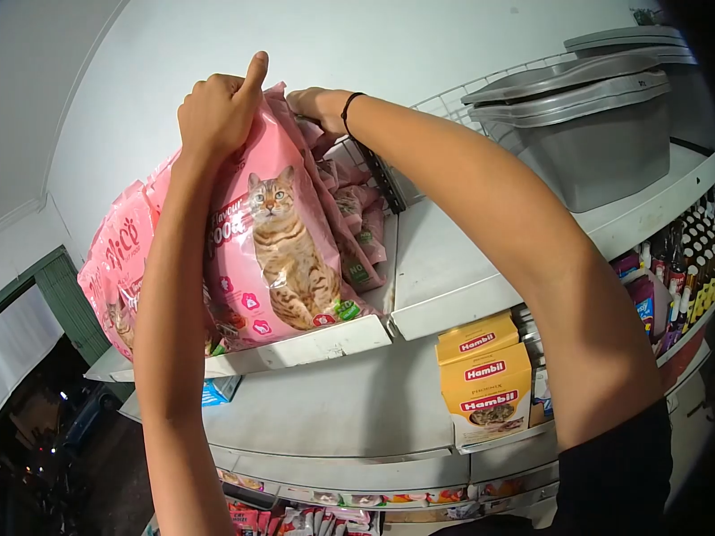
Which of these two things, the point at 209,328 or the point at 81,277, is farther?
the point at 81,277

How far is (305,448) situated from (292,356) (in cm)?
35.7

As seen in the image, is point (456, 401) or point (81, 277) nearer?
point (456, 401)

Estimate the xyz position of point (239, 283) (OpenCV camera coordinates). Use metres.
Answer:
(-0.111, 0.015, 0.243)

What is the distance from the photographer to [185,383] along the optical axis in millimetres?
206

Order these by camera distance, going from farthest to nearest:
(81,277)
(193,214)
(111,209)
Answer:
(81,277) → (111,209) → (193,214)

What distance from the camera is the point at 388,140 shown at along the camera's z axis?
0.717 feet

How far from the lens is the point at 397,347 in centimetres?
63.5

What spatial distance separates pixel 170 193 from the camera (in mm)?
207

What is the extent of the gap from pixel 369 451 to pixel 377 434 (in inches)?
1.55

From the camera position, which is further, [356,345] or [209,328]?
[209,328]

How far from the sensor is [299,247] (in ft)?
0.78

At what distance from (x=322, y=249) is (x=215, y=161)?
0.13 m

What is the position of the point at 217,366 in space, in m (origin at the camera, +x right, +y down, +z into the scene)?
(-0.192, 0.140, 0.331)

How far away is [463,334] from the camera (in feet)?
1.11

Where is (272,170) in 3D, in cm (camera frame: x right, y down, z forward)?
(-7.6, -9.0, 23.0)

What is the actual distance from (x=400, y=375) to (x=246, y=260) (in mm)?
449

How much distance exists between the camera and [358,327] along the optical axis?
252 mm

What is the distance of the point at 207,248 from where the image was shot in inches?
9.66

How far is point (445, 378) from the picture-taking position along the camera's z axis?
0.29 meters

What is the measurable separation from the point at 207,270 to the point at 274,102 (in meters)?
0.20

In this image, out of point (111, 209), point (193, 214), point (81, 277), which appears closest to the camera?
point (193, 214)

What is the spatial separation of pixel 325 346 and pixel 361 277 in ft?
0.28
